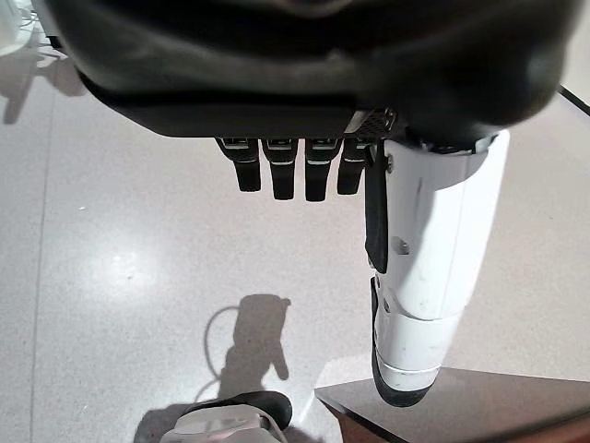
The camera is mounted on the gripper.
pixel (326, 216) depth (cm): 72.6
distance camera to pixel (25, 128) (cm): 70.9
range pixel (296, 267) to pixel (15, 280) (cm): 51.9
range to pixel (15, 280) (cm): 54.3
